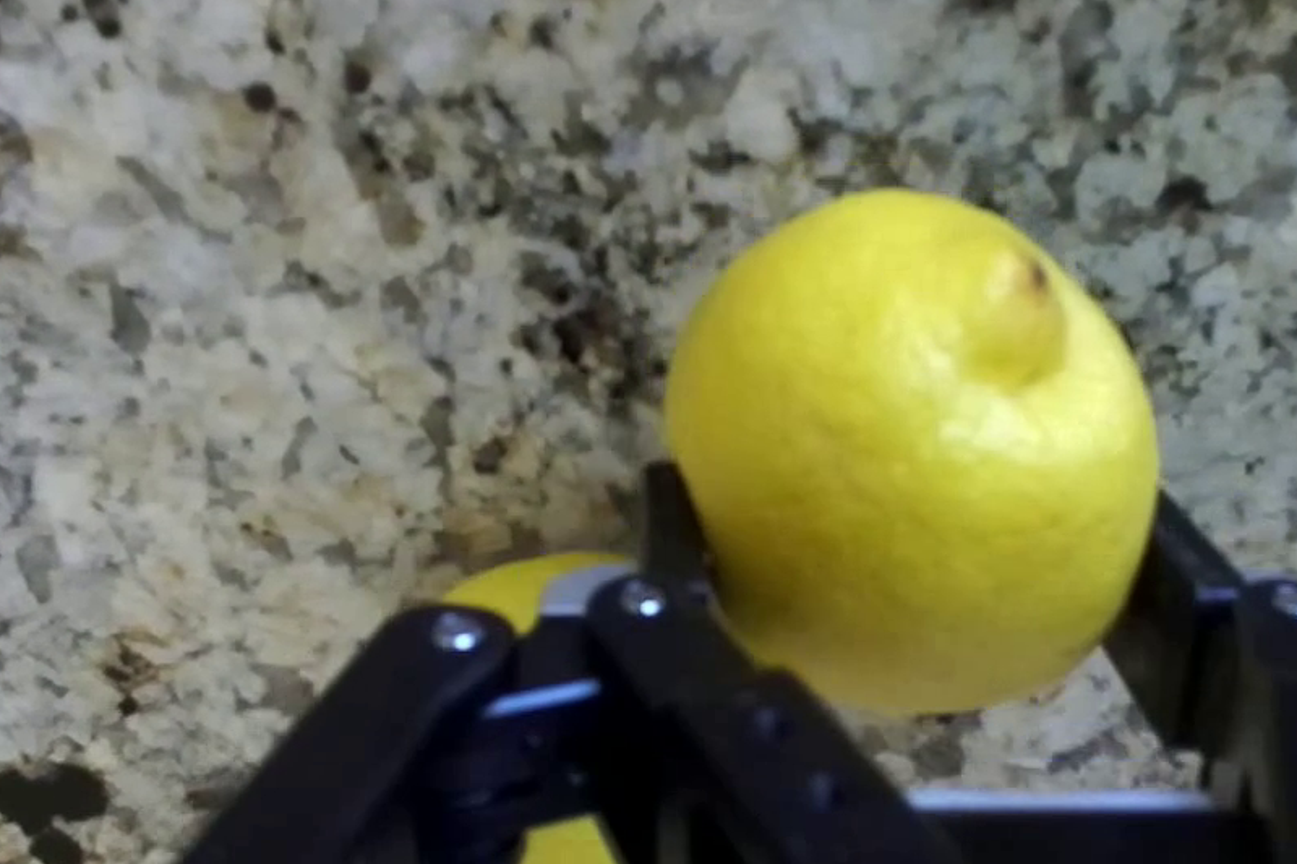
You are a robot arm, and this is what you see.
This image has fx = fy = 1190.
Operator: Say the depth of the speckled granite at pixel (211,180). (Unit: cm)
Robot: 18.0 cm.
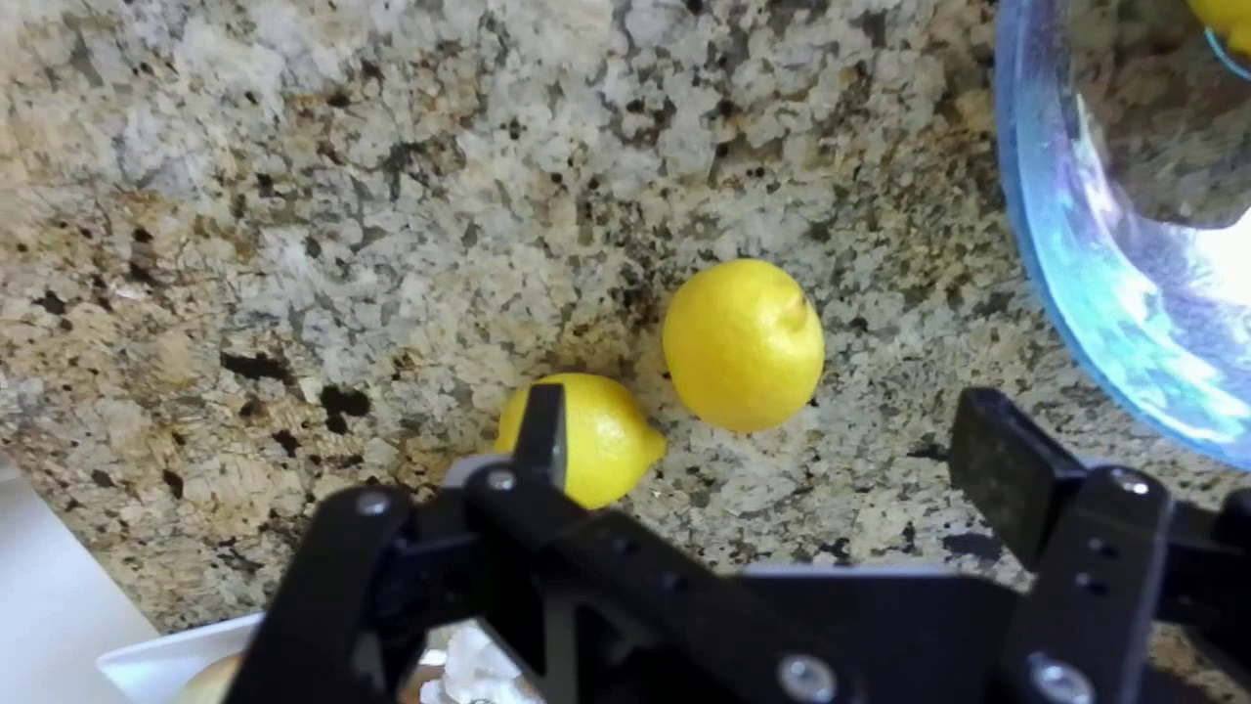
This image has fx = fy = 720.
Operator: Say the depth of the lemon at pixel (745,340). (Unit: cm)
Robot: 24.9 cm.
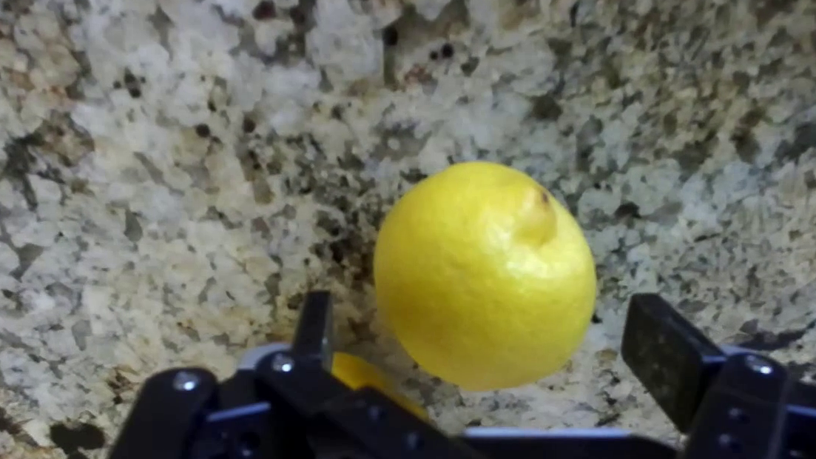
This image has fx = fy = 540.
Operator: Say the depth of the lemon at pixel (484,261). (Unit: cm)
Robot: 13.0 cm.
